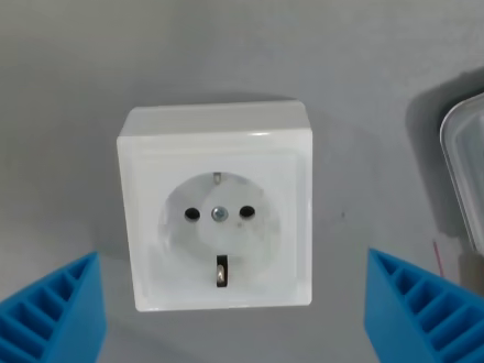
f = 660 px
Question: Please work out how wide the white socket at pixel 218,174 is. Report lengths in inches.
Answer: Roughly 2.4 in.

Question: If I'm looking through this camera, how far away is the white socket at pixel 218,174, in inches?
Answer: Roughly 8.6 in.

